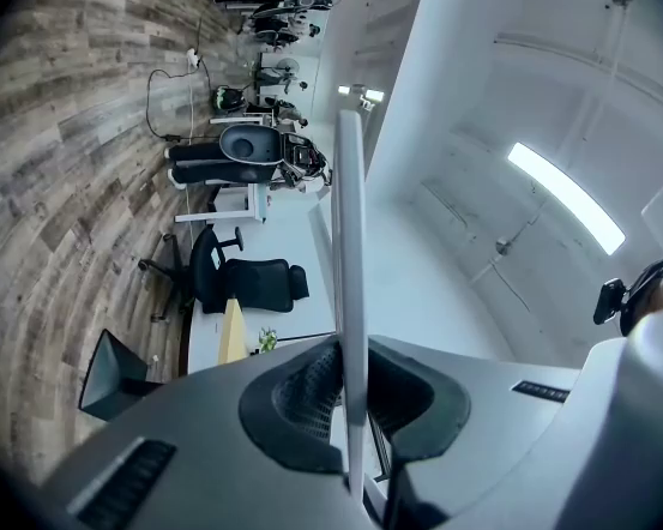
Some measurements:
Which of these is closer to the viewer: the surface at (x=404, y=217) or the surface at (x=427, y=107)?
The surface at (x=427, y=107) is closer.
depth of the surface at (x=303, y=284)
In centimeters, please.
163 centimetres from the camera.
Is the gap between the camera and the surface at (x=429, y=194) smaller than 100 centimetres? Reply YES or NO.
NO
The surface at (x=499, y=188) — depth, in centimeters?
147 centimetres or so.
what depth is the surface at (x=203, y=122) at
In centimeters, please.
The depth is 147 centimetres.
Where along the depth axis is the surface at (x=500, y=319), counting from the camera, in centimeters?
Roughly 152 centimetres from the viewpoint.
